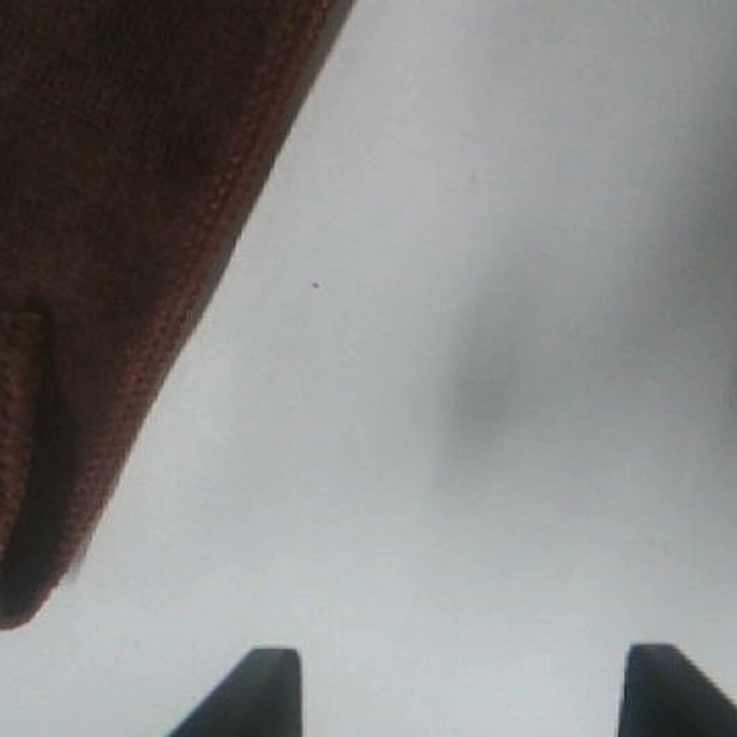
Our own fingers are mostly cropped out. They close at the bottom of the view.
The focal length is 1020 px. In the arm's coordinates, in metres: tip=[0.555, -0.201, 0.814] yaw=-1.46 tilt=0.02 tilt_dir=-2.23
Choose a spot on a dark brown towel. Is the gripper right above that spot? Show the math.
Dark brown towel: pixel (33, 172)
Spot straight below the gripper: (445, 494)
Error right in the picture: about -0.062 m
Error up in the picture: about 0.054 m
Picture right, in the arm's axes = (cos(yaw), sin(yaw)) = (cos(-1.46), sin(-1.46)) = (0.111, -0.994)
Picture up, in the arm's axes = (-sin(yaw), cos(yaw)) = (0.994, 0.111)
Move = error right * picture right + error up * picture up = -0.062 * (0.111, -0.994) + 0.054 * (0.994, 0.111) = (0.047, 0.068) m
New position = tip + move = (0.555, -0.201) + (0.047, 0.068) = (0.602, -0.133) m
Distance to move = sqrt(0.047^2 + 0.068^2) = 0.083 m
Lined up (within 0.02 m)? 0.083 >= 0.02, so no
